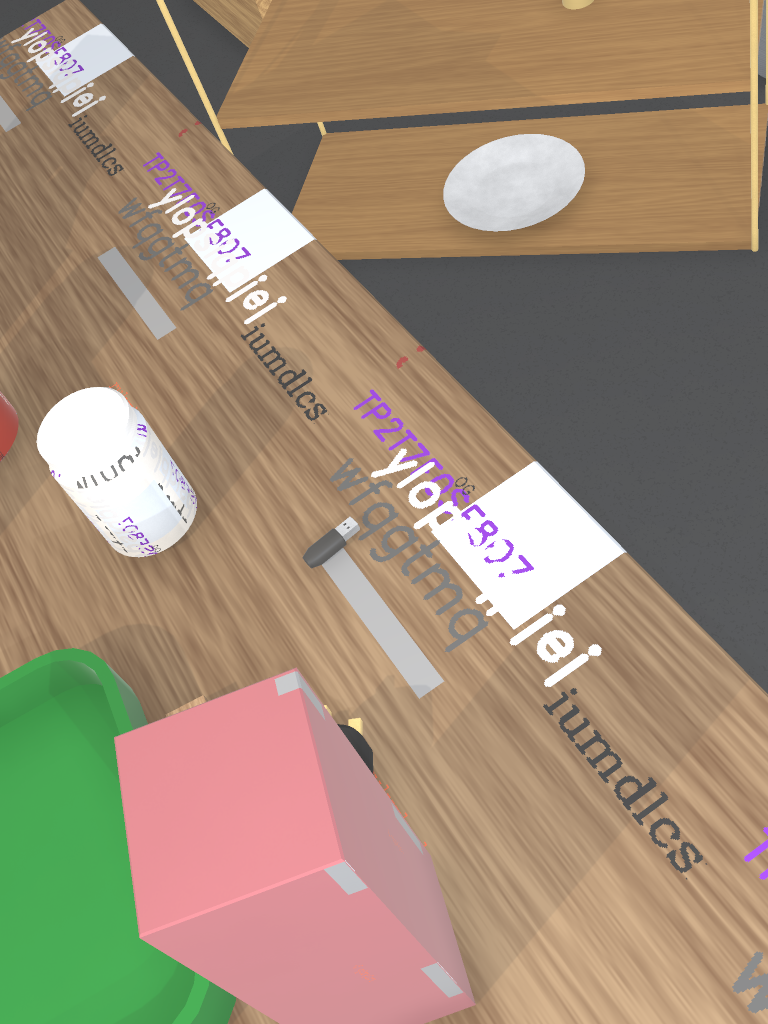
1. the plug at pixel (330, 543) further from lens than pixel (621, 330)
Yes or no?
No.
2. does pixel (46, 213) sit further than 220 centimetres away from the lens
Yes or no?
No.
3. What's the camera's distance to the jar at pixel (117, 471)?
Approximately 63.5 centimetres.
